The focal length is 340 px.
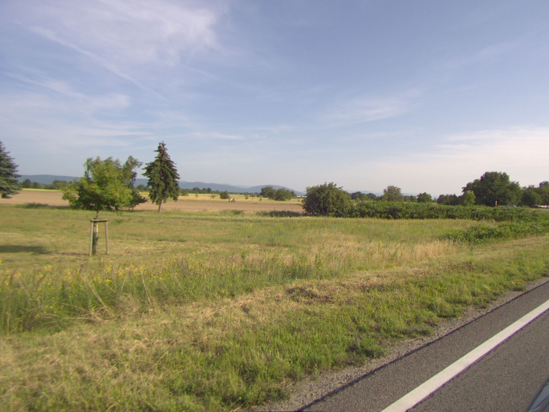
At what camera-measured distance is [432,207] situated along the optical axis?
1457 inches

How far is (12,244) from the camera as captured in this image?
1680cm

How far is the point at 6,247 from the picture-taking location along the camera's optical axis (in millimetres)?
15924

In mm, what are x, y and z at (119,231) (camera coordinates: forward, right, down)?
(22370, -9886, 1564)

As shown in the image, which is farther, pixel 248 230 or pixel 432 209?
pixel 432 209

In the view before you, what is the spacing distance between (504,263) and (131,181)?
48.6 m

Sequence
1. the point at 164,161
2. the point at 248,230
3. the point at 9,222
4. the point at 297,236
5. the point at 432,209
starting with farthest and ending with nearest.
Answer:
the point at 164,161 → the point at 432,209 → the point at 9,222 → the point at 248,230 → the point at 297,236

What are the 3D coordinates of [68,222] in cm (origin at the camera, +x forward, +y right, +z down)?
(2728, -1600, 122)

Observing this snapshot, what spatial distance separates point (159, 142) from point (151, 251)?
1465 inches

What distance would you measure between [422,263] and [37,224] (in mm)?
26012

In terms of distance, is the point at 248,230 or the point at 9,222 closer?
the point at 248,230

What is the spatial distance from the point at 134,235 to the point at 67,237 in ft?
11.1

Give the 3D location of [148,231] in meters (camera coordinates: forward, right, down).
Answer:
(21.79, -7.87, 1.54)

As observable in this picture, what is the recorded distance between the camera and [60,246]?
16223 mm

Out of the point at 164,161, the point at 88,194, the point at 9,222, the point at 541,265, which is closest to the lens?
the point at 541,265

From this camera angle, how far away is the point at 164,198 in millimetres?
47054

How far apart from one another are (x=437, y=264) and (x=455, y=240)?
7.42 meters

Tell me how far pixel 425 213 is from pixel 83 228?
104 feet

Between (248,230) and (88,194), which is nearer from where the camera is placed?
(88,194)

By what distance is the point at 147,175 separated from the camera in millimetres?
47837

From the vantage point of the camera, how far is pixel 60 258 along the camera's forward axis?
1288 cm

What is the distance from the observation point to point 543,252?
34.0 ft

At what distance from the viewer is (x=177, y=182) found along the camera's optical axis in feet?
161
